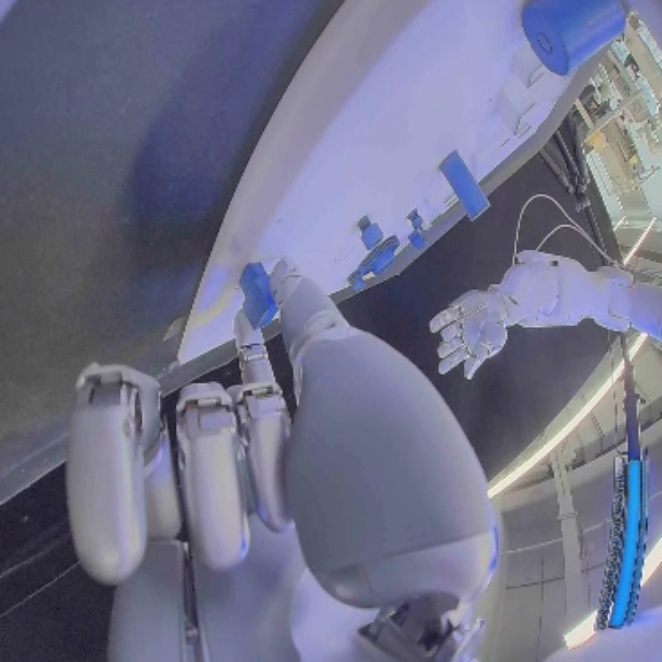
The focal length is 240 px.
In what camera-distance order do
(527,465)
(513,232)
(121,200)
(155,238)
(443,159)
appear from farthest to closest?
(527,465) > (513,232) > (443,159) > (155,238) > (121,200)

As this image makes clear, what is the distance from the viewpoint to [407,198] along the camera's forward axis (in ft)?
0.539

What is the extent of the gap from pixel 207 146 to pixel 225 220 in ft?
0.107

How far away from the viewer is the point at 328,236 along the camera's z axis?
0.442 feet

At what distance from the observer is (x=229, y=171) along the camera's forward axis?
77 millimetres

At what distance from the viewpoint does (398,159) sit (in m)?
0.106

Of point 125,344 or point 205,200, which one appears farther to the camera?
point 125,344

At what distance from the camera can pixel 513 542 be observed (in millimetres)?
1666

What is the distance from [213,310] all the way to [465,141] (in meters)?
0.187

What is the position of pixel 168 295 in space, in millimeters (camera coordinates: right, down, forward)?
(-83, -16, 106)

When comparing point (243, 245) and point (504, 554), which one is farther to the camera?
point (504, 554)

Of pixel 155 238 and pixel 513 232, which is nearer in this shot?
pixel 155 238

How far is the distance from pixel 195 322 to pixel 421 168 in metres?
0.162

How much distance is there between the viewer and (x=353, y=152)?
3.25 inches

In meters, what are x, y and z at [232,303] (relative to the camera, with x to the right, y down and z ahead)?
(-0.066, -0.016, 0.156)

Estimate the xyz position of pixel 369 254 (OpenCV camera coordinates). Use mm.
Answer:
(47, -75, 289)

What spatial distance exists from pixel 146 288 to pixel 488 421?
1.351 metres

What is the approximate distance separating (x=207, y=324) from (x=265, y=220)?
96 millimetres

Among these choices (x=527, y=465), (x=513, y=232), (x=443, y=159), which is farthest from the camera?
(x=527, y=465)

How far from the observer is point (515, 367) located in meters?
0.942

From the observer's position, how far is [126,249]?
6.7 centimetres

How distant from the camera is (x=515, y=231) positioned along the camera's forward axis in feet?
2.219

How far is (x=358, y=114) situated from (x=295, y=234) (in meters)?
0.054
